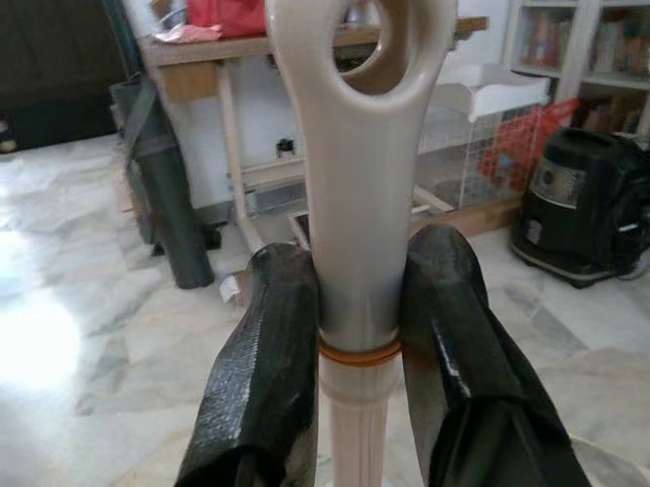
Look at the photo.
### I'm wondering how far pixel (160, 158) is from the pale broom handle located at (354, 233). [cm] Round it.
115

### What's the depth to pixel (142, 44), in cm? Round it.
109

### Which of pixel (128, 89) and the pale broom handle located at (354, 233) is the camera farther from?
pixel (128, 89)

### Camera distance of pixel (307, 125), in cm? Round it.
7

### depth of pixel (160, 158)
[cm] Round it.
111

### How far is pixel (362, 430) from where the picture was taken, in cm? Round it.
12

